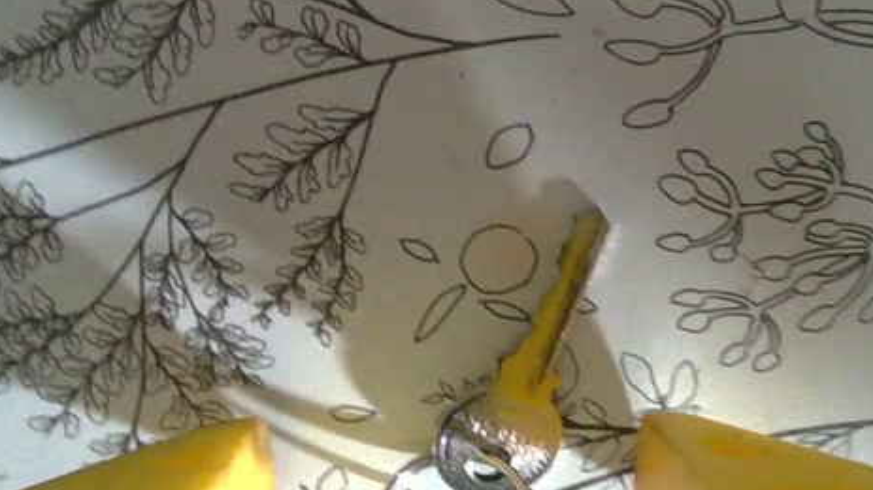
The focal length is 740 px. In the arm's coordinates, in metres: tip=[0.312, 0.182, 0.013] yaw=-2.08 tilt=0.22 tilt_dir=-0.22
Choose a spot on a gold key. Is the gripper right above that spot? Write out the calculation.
Gold key: at (553, 321)
Spot straight below the gripper: (456, 449)
Offset right in the image: about 0.012 m
Offset up in the image: about 0.018 m
Image right, in the arm's axes = (cos(yaw), sin(yaw)) = (cos(-2.08), sin(-2.08)) = (-0.487, -0.873)
Image up, in the arm's axes = (-sin(yaw), cos(yaw)) = (0.873, -0.487)
Move = offset right * image right + offset up * image up = 0.012 * (-0.487, -0.873) + 0.018 * (0.873, -0.487) = (0.010, -0.019) m
Goal = tip + move = (0.312, 0.182) + (0.010, -0.019) = (0.322, 0.163) m
Length of the move = sqrt(0.010^2 + (-0.019)^2) = 0.021 m
Lined up (within 0.02 m)? 0.021 >= 0.02, so no
